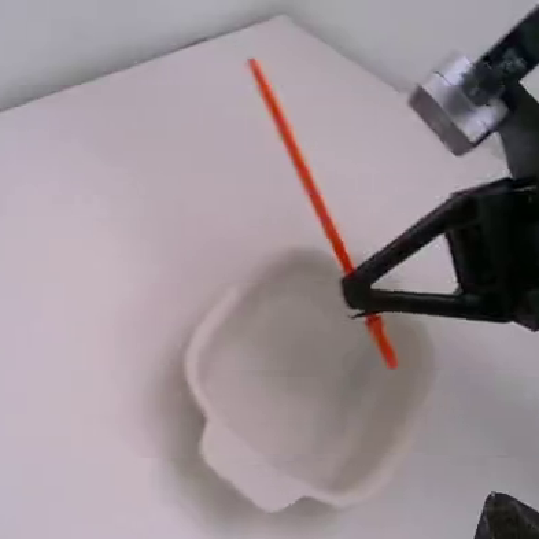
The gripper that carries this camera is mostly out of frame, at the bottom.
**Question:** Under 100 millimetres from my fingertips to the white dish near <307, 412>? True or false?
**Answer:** false

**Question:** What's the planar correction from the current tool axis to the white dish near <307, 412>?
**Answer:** 64 millimetres to the right, then 140 millimetres down

